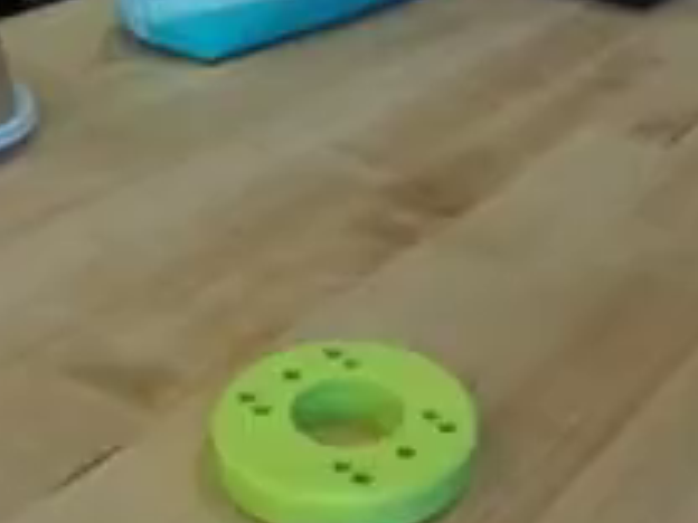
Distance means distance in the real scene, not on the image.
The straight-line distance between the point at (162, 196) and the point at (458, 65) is 220 mm.
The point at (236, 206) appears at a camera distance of 582 mm.
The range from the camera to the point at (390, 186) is 602 mm.
